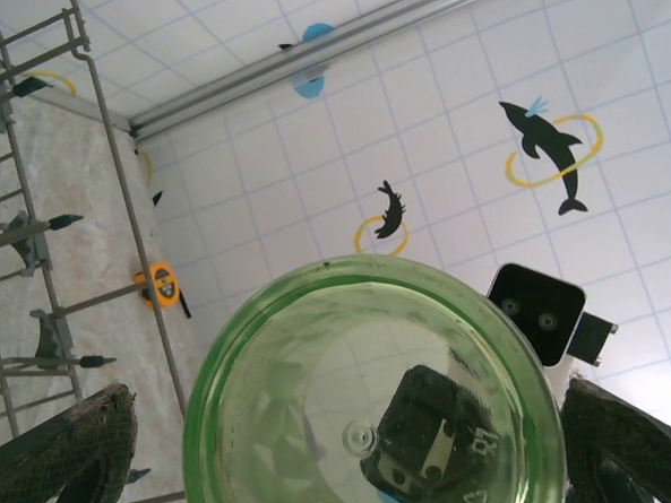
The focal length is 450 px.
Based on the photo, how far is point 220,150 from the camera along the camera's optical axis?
700mm

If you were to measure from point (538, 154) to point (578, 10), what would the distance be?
0.199 meters

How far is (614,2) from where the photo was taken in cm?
58.5

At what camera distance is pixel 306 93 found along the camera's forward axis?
0.670 meters

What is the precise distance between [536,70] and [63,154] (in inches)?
24.11

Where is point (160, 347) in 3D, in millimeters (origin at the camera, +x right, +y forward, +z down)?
(-219, 553, 120)

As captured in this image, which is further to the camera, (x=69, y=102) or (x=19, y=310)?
(x=69, y=102)

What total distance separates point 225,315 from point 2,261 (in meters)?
0.352

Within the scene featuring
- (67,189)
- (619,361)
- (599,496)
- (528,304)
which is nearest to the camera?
(599,496)

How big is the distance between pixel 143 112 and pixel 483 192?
53.0 centimetres

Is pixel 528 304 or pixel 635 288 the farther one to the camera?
pixel 635 288

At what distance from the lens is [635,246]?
23.34 inches

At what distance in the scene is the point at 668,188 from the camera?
1.912 feet

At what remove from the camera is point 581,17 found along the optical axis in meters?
0.593

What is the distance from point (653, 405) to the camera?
597 mm

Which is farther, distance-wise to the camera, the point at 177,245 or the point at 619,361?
the point at 177,245

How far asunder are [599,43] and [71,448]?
2.382ft

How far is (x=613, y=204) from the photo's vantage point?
596mm

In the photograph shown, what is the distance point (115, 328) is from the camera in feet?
1.607

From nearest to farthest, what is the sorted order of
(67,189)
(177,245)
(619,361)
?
1. (67,189)
2. (619,361)
3. (177,245)

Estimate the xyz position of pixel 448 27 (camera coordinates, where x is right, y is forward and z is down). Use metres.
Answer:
(0.161, 0.626, -0.318)

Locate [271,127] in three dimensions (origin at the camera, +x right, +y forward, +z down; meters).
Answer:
(-0.099, 0.683, -0.191)

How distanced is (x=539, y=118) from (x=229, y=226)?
0.482 m
